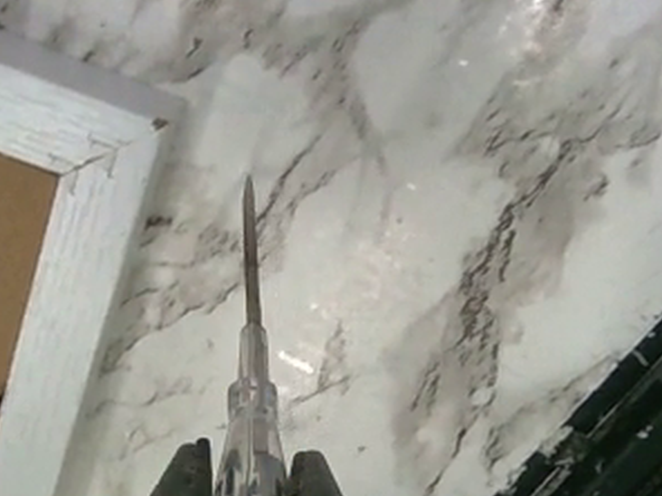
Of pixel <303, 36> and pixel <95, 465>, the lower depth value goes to pixel <303, 36>.
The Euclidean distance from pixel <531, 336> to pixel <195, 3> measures 11.4 centimeters.
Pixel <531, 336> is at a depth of 22.5 centimeters.
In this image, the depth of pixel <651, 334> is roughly 22.7 centimeters.
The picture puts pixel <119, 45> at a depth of 20.0 centimeters.
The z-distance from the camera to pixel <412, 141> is 20.8 centimeters.
